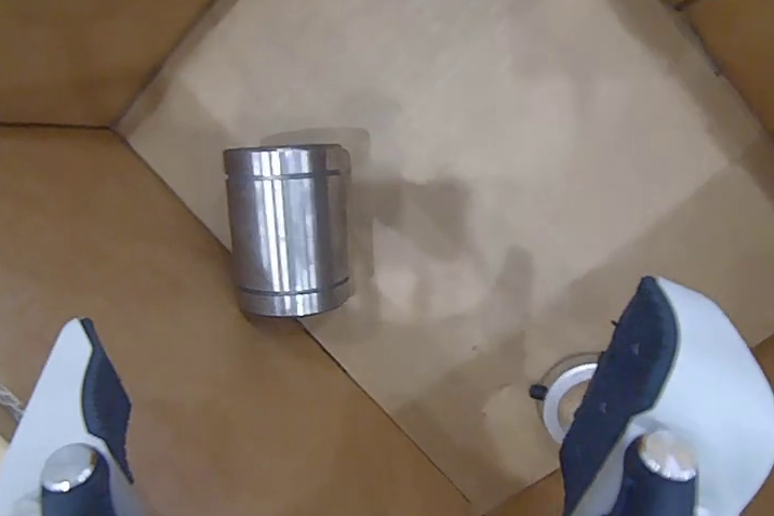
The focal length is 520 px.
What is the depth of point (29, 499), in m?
0.082
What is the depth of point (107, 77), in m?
0.217
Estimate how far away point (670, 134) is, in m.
0.220
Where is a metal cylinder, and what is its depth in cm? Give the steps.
Location: (294, 229)
Edge pixels: (285, 142), (299, 320)
Apparent size = √((299 − 285)² + (320 − 142)²) = 179 px
Physical size ≈ 7.3 cm
Distance = focal length × physical size ÷ apparent size = 520 × 7.3 ÷ 179 = 21.2 cm
